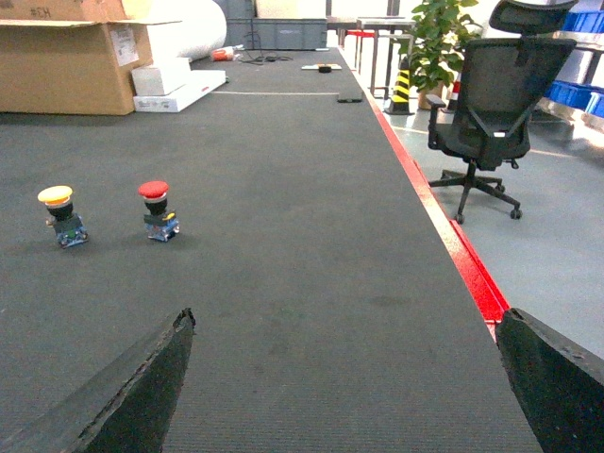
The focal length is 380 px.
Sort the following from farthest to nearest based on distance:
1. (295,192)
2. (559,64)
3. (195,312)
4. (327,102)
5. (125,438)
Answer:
(559,64) → (327,102) → (295,192) → (195,312) → (125,438)

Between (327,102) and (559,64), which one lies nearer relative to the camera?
(327,102)

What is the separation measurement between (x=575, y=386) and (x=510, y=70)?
2168 mm

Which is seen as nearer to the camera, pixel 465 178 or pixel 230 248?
pixel 230 248

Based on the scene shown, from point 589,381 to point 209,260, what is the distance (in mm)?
467

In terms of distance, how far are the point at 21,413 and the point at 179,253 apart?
0.799 feet

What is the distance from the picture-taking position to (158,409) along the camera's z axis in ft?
0.266

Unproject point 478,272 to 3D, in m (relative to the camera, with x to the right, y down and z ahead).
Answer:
(0.221, 0.050, 0.491)

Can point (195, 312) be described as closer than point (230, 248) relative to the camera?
Yes

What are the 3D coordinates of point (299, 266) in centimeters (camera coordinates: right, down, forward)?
(-1.1, 4.3, 49.2)

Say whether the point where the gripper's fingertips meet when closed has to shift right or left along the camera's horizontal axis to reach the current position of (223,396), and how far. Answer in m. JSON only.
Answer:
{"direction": "left", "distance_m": 0.083}

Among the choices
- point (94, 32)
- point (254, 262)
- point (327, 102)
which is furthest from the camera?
point (327, 102)

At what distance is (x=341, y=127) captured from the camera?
1.048 metres

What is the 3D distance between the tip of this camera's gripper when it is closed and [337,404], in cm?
25.5

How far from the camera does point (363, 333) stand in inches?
15.40

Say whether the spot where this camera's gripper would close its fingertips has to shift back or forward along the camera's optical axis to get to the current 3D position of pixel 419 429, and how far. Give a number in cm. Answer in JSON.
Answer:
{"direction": "forward", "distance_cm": 20.5}

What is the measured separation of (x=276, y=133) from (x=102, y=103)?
55.6 centimetres

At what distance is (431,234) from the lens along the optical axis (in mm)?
569

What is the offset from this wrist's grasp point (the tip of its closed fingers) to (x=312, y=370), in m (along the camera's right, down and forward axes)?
(-0.004, 0.105, 0.251)

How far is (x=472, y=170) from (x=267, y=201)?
1.986 metres

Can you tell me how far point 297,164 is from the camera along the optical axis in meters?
0.819

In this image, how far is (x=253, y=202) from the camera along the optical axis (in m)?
0.658

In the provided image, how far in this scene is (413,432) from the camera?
0.304m

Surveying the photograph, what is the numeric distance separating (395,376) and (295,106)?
1064mm

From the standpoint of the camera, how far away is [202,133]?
1.001 metres

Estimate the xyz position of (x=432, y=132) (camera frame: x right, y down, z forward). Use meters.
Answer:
(0.741, -0.601, 2.245)

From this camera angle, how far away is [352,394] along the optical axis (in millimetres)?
332
